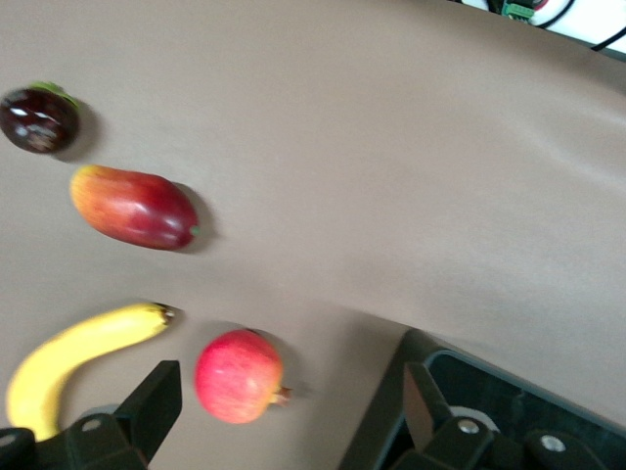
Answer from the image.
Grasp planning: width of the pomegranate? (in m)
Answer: 0.079 metres
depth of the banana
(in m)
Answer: 0.350 metres
